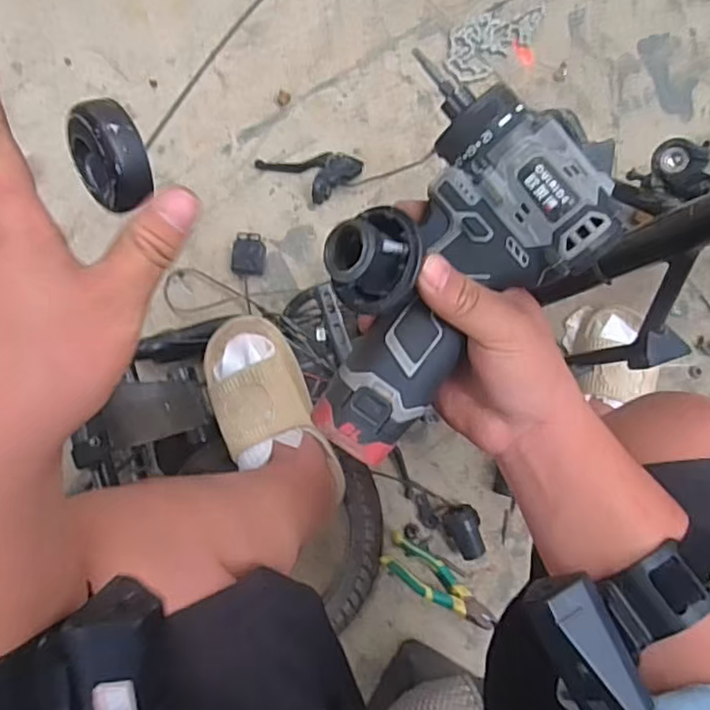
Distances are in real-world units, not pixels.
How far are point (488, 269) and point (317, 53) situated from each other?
0.80m

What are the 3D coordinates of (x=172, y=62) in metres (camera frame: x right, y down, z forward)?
(-0.301, -0.484, 1.006)

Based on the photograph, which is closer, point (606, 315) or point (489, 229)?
point (489, 229)

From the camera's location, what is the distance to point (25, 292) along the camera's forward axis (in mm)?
229

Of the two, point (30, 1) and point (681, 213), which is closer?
point (681, 213)

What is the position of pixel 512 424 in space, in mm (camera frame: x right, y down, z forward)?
(88, 39, 340)

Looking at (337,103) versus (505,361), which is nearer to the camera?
(505,361)

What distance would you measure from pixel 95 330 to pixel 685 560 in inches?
11.81

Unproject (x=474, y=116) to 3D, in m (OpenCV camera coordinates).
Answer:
(0.061, -0.122, 0.312)

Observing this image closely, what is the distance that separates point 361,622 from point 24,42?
108.3cm

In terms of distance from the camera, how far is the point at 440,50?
3.169 feet

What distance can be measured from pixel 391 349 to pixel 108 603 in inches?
6.99

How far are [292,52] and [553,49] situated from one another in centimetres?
41.5

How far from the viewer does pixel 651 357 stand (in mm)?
604

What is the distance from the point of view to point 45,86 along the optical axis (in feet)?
3.33

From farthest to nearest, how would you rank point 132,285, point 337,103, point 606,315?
point 337,103 → point 606,315 → point 132,285

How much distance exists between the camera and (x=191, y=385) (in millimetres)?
773

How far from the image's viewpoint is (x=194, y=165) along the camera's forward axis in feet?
3.19

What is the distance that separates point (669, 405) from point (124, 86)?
3.164 feet

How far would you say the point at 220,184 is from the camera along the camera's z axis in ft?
3.19

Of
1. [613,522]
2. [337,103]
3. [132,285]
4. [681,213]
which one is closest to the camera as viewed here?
[132,285]

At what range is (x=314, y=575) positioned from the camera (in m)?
0.88

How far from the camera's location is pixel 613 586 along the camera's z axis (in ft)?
1.03
